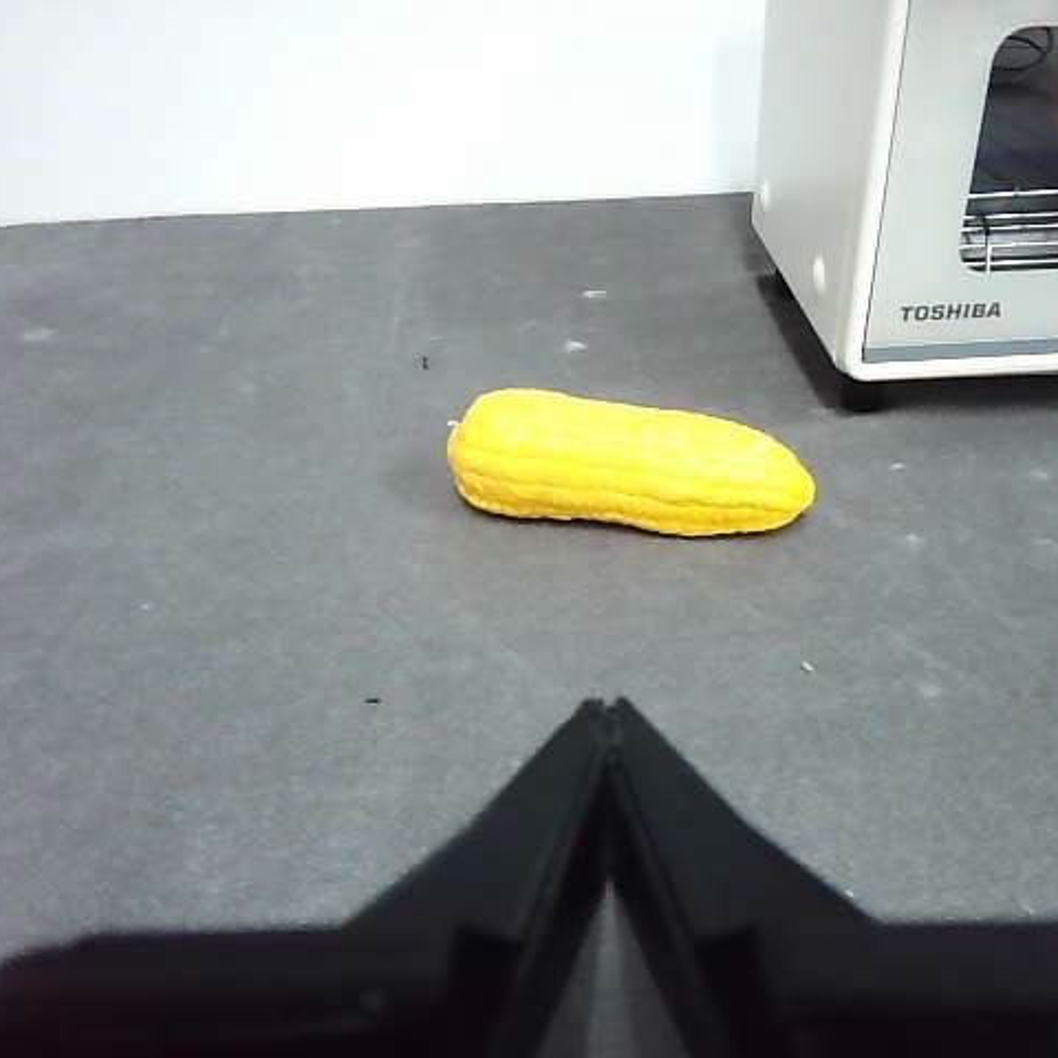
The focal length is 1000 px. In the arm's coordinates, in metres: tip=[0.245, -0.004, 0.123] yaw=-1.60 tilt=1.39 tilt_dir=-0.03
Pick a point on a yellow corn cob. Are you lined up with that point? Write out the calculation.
Yellow corn cob: at (532, 452)
Spot straight below the gripper: below the image
Error right in the image ≈ -0.029 m
Error up in the image ≈ 0.230 m
Image right, in the arm's axes = (cos(yaw), sin(yaw)) = (cos(-1.60), sin(-1.60)) = (-0.029, -1.000)
Image up, in the arm's axes = (-sin(yaw), cos(yaw)) = (1.000, -0.029)
Move = error right × image right + error up × image up = -0.029 × (-0.029, -1.000) + 0.230 × (1.000, -0.029) = (0.231, 0.022) m
New position = tip + move = (0.245, -0.004) + (0.231, 0.022) = (0.476, 0.018) m
Length of the move = √(0.231² + 0.022²) = 0.232 m
Lined up (within 0.02 m)? 0.232 ≥ 0.02, so no
